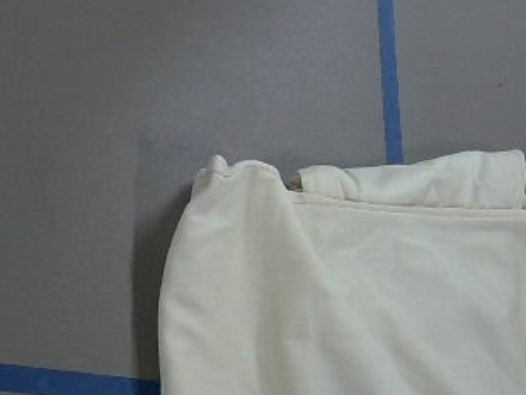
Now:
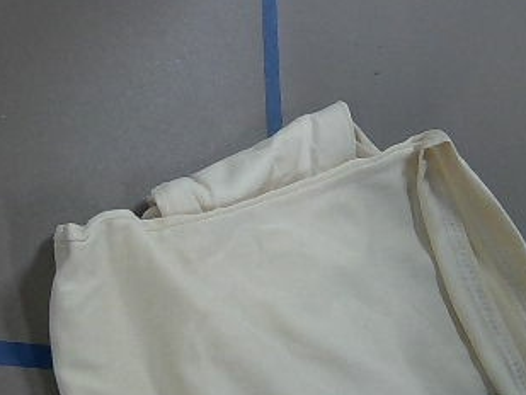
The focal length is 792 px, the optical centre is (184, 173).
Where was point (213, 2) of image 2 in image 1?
[327, 8]
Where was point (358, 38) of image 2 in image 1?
[480, 46]
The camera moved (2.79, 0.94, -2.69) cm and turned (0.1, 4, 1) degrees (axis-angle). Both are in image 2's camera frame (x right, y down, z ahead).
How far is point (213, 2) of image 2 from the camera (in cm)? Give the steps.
In image 1: (327, 8)
Lens distortion: small
With the camera's turn undone = (327, 8) rotated by (-0.1, -4, -1) degrees = (268, 9)
Parallax in x = 268 - 213 = 55 px
Pixels from centre = 268 - 184 = 84 px
Depth = (focal length * move right - pixels from centre * move ahead) / parallax = (792 * 2.79 - 84 * (-2.69)) / 55 = (2209.68 - (-225.96)) / 55 = 2435.64 / 55 = 44.3 cm
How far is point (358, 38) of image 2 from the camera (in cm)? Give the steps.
In image 1: (480, 46)
Lens distortion: small
With the camera's turn undone = (480, 46) rotated by (-0.1, -4, -1) degrees = (416, 46)
Parallax in x = 416 - 358 = 58 px
Pixels from centre = 416 - 184 = 232 px
Depth = (focal length * move right - pixels from centre * move ahead) / parallax = (792 * 2.79 - 232 * (-2.69)) / 58 = (2209.68 - (-624.08)) / 58 = 2833.76 / 58 = 48.9 cm
